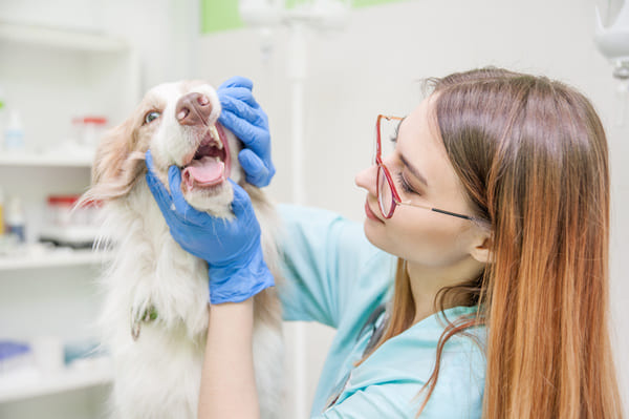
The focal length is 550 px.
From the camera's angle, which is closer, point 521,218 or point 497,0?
point 521,218

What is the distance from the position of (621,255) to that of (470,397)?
0.56 m

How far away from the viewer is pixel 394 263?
104 centimetres

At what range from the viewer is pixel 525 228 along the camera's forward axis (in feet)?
2.33

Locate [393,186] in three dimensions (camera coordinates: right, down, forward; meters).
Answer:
(0.11, -0.03, 0.79)

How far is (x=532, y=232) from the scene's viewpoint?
71 cm

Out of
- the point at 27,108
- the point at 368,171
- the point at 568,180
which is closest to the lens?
the point at 568,180

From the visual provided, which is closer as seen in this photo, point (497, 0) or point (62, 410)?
point (497, 0)

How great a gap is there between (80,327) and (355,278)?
1670mm

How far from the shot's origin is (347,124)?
169 centimetres

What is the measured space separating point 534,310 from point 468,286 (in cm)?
13

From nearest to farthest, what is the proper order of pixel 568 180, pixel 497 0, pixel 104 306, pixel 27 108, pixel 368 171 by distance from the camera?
pixel 568 180, pixel 368 171, pixel 104 306, pixel 497 0, pixel 27 108

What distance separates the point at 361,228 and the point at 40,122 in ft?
5.38

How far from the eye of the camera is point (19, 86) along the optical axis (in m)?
2.15

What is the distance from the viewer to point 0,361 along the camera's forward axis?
75.9 inches

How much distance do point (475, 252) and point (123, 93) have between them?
1.78 m

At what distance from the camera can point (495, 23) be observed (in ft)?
4.30

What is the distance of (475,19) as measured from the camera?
4.43 feet

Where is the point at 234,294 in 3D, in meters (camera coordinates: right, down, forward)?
(-0.13, 0.13, 0.87)

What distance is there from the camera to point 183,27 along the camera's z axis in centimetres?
232

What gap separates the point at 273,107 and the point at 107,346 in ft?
3.71

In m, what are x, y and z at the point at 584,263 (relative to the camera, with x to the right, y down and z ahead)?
(0.35, 0.07, 0.73)

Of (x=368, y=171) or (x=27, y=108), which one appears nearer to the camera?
(x=368, y=171)
